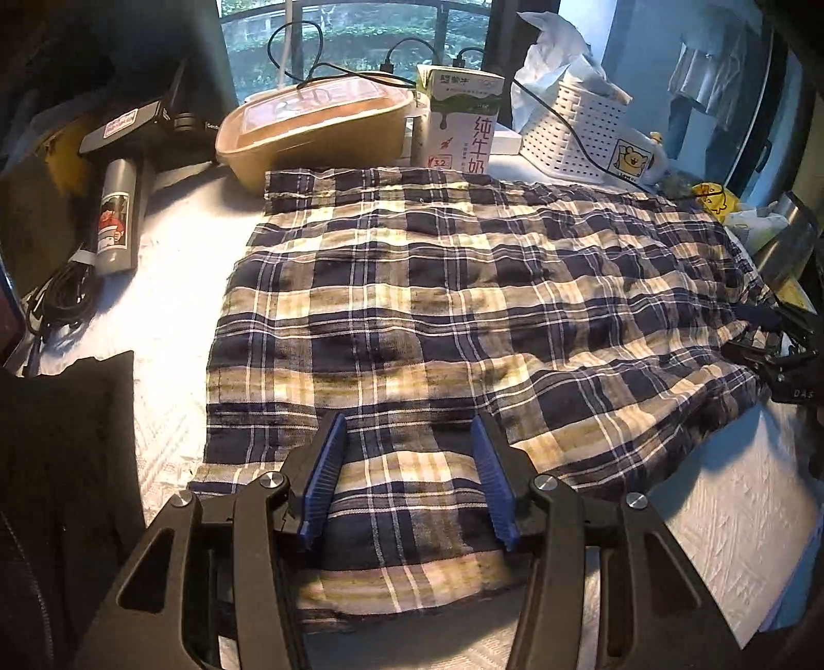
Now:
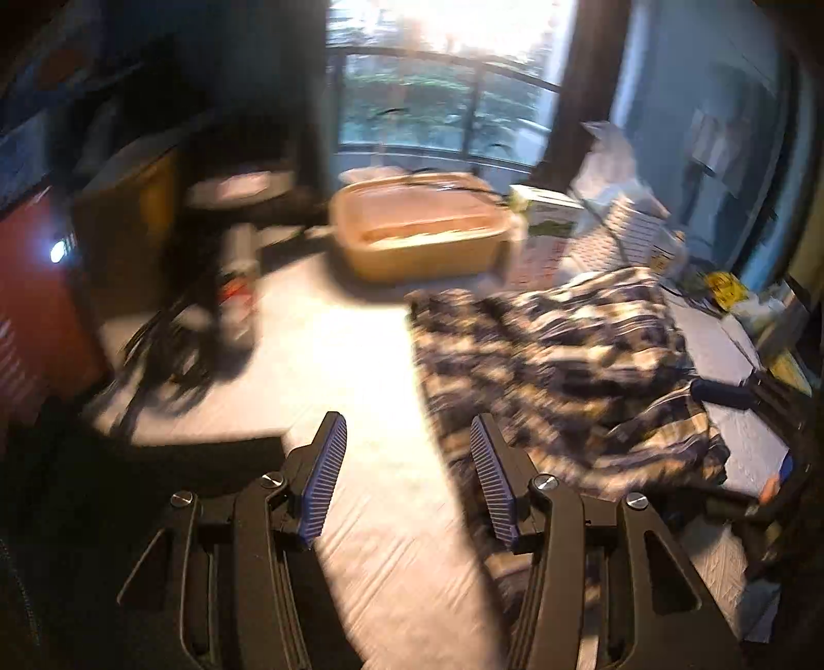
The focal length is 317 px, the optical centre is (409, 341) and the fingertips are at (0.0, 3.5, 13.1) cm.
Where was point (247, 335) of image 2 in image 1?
[116, 261]
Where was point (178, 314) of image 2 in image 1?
[72, 256]
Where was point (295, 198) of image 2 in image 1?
[175, 124]
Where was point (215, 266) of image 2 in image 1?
[99, 204]
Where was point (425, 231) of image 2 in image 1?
[305, 123]
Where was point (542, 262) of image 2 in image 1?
[462, 145]
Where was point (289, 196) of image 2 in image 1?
[162, 122]
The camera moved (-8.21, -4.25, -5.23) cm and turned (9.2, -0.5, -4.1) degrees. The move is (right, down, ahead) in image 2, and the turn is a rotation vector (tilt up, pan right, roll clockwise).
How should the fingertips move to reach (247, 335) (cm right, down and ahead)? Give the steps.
In image 1: (116, 261)
Lens distortion: too large to triangulate
Estimated depth ≈ 20.4 cm
Right of the camera ≈ -11.5 cm
Down from the camera ≈ -0.4 cm
From the fingertips = (right, down, depth) − fingertips = (-11.5, -0.4, 20.4) − (0.0, 3.5, 13.1) = (-11.5, -3.9, 7.3) cm
Would closing now pinch that exact spot? no
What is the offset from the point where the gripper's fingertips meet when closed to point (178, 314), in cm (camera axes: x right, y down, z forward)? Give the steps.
In image 1: (72, 256)
Lens distortion: too large to triangulate
Estimated depth ≈ 19.8 cm
Right of the camera ≈ -17.9 cm
Down from the camera ≈ -2.1 cm
From the fingertips = (right, down, depth) − fingertips = (-17.9, -2.1, 19.8) − (0.0, 3.5, 13.1) = (-17.9, -5.6, 6.7) cm
Would closing now pinch that exact spot? no
